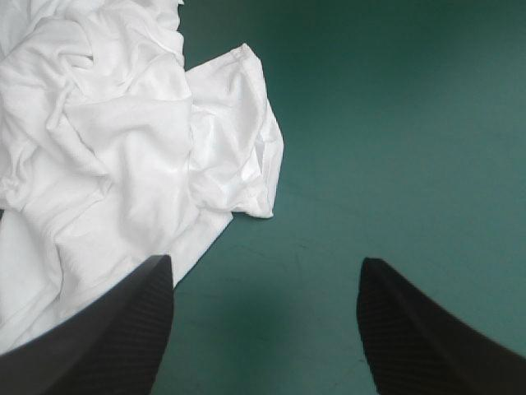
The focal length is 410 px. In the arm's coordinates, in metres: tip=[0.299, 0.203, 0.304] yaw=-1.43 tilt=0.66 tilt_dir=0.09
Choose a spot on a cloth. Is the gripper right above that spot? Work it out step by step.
Cloth: pixel (132, 154)
Spot straight below the gripper: (249, 295)
Error right in the image ≈ -0.096 m
Error up in the image ≈ 0.102 m
Image right, in the arm's axes = (cos(yaw), sin(yaw)) = (cos(-1.43), sin(-1.43)) = (0.140, -0.990)
Image up, in the arm's axes = (-sin(yaw), cos(yaw)) = (0.990, 0.140)
Move = error right × image right + error up × image up = -0.096 × (0.140, -0.990) + 0.102 × (0.990, 0.140) = (0.088, 0.109) m
New position = tip + move = (0.299, 0.203) + (0.088, 0.109) = (0.387, 0.312) m
Distance to move = √(0.088² + 0.109²) = 0.140 m
Lined up (within 0.02 m)? 0.140 ≥ 0.02, so no
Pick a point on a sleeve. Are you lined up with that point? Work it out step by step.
Sleeve: pixel (236, 154)
Spot straight below the gripper: (249, 295)
Error right in the image ≈ -0.016 m
Error up in the image ≈ 0.116 m
Image right, in the arm's axes = (cos(yaw), sin(yaw)) = (cos(-1.43), sin(-1.43)) = (0.140, -0.990)
Image up, in the arm's axes = (-sin(yaw), cos(yaw)) = (0.990, 0.140)
Move = error right × image right + error up × image up = -0.016 × (0.140, -0.990) + 0.116 × (0.990, 0.140) = (0.113, 0.032) m
New position = tip + move = (0.299, 0.203) + (0.113, 0.032) = (0.412, 0.235) m
Distance to move = √(0.113² + 0.032²) = 0.117 m
Lined up (within 0.02 m)? 0.117 ≥ 0.02, so no
